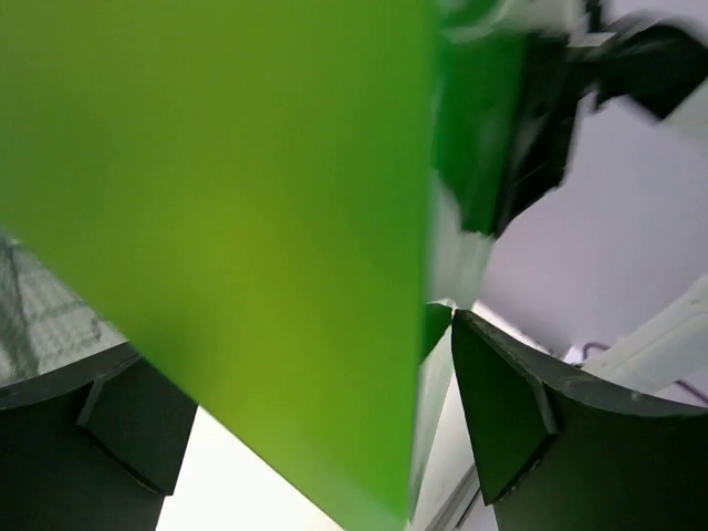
Operator: Are the camera and the point at (565, 173) separated by more than 20 cm? (Y/N)
Robot: Y
Operator: Are the camera and the point at (54, 491) separated by more than 4 cm? (Y/N)
Robot: Y
Operator: Are the camera and the point at (491, 490) separated by more than 5 cm? (Y/N)
Robot: Y
Operator: Are the camera and the point at (27, 496) separated by more than 4 cm? (Y/N)
Robot: Y
Operator: Are the camera and the point at (693, 329) separated by more than 23 cm? (Y/N)
Robot: Y
Operator: Are the camera and the point at (656, 277) separated by more than 28 cm? (Y/N)
Robot: Y
Operator: depth of the point at (669, 156)
Report lengths in centimetres.
Robot: 64.8
